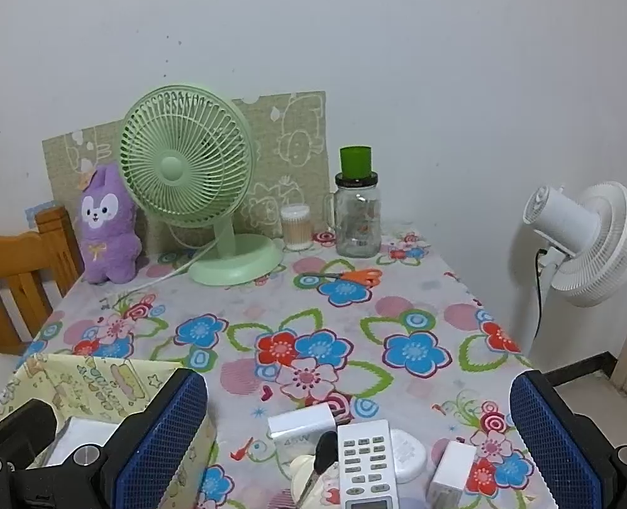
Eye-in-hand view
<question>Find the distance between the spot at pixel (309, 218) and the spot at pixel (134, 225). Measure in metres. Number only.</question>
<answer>0.334</answer>
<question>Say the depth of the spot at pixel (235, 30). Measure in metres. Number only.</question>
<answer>0.610</answer>
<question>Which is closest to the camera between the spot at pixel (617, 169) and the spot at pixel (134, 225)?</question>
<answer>spot at pixel (134, 225)</answer>
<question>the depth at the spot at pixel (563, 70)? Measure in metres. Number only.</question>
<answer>0.678</answer>
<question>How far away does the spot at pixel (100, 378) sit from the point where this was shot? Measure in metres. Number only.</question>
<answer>0.317</answer>
